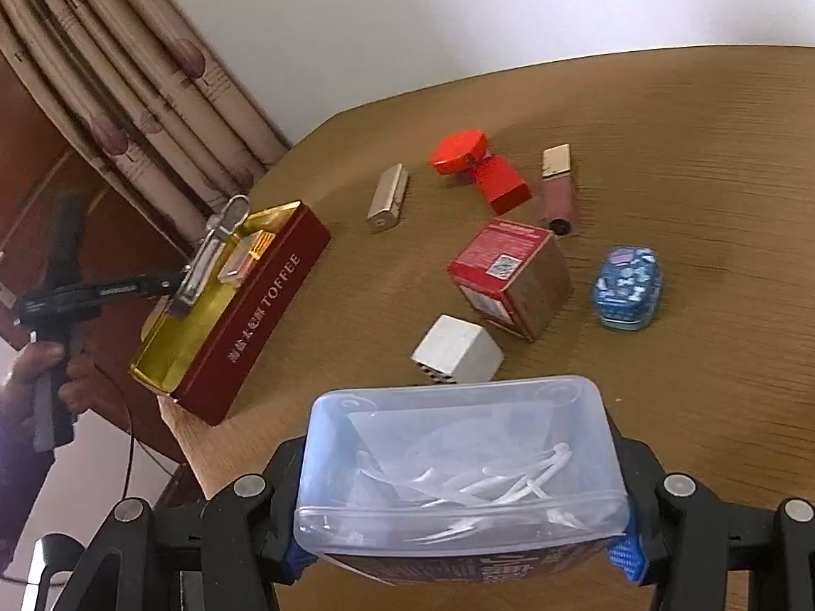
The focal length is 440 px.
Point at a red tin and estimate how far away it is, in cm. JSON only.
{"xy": [253, 303], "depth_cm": 36.8}
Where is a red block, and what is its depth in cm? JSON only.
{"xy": [484, 168], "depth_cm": 35.4}
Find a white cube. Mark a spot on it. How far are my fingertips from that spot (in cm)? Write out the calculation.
Where the fingertips would meet: at (465, 407), depth ≈ 12.9 cm
White cube: at (459, 352), depth ≈ 21.2 cm
Ahead = object depth − fingertip depth = 21.2 − 12.9 = 8.3 cm
Right of the fingertips ≈ -0.2 cm
Down from the fingertips ≈ -0.4 cm
Total distance = √(ahead² + right² + down²) = √(8.3² + (-0.2)² + (-0.4)²) = 8.3 cm
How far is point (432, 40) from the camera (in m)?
0.571
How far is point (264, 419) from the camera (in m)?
0.303
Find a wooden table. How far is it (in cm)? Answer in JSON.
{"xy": [786, 246], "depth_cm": 18.2}
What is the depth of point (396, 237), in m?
0.380
